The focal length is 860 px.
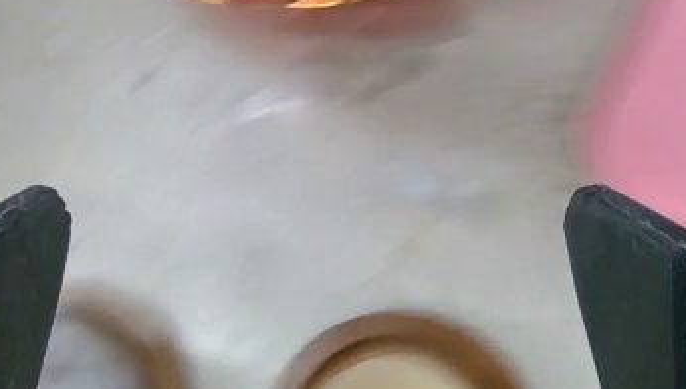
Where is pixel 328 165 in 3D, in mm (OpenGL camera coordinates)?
(-7, 13, -389)

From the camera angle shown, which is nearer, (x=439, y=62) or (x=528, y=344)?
(x=528, y=344)

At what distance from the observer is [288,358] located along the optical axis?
1.209 ft

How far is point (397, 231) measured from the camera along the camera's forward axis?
376 mm

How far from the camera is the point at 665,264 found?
0.111 m

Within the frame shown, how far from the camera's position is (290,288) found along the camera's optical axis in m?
0.376

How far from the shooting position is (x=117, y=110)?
0.413m

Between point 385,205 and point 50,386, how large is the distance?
164mm

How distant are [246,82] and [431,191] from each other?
0.102 metres

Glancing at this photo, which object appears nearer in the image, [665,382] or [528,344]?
[665,382]

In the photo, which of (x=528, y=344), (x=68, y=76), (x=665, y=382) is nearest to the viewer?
(x=665, y=382)

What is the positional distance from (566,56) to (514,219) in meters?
0.079

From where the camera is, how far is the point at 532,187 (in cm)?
37.2

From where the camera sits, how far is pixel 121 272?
39.0 cm

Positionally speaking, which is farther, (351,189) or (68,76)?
(68,76)

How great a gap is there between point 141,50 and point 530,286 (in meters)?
0.215

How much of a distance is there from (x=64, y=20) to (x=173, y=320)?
0.546 feet

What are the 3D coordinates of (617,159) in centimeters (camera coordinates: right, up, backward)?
(11.6, 1.5, -36.6)

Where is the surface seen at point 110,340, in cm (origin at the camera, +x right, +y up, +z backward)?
(-10.1, -6.2, -37.8)

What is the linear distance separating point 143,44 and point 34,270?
0.303 meters

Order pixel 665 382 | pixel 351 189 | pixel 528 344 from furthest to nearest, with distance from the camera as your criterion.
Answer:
pixel 351 189 > pixel 528 344 > pixel 665 382

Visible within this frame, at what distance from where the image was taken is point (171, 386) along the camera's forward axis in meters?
0.364

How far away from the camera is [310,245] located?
1.246 feet
